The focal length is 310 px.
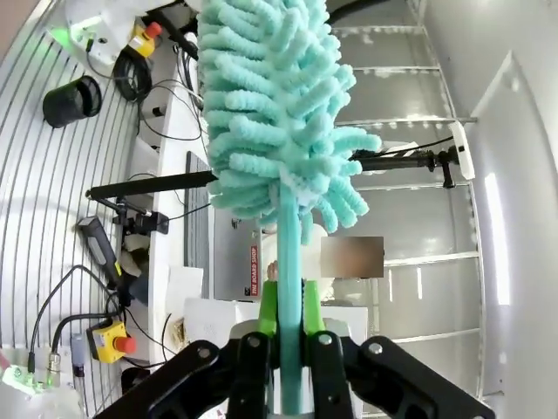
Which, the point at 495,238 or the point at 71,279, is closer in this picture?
the point at 71,279

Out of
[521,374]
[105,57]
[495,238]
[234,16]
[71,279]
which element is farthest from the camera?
[495,238]

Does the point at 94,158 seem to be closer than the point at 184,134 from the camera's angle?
Yes

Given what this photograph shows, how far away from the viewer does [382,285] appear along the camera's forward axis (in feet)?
7.760

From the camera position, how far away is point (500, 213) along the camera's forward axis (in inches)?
82.19

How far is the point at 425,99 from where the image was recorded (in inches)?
107.65

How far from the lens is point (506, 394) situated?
1.772 meters

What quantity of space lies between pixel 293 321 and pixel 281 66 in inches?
4.01

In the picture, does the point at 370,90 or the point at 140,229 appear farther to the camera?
the point at 370,90

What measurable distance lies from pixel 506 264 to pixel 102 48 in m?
2.649

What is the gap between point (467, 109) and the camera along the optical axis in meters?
2.451

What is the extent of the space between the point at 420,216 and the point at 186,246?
2119mm

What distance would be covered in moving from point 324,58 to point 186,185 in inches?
14.92

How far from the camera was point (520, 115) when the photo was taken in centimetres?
172.1

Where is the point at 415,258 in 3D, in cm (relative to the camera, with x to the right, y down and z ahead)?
(104.0, 27.9, 235.7)

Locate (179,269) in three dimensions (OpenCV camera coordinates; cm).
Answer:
(-26.4, 11.3, 74.9)

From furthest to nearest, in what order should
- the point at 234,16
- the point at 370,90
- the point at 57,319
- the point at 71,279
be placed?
the point at 370,90, the point at 71,279, the point at 57,319, the point at 234,16

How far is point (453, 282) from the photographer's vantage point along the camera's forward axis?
225.9 cm

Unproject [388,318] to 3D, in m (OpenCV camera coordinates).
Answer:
(0.807, 0.737, 2.297)

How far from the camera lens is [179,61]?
2.754ft

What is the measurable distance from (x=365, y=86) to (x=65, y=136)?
116.05 inches

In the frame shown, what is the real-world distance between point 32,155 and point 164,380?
55.0 cm

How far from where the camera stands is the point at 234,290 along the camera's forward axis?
3.418 feet
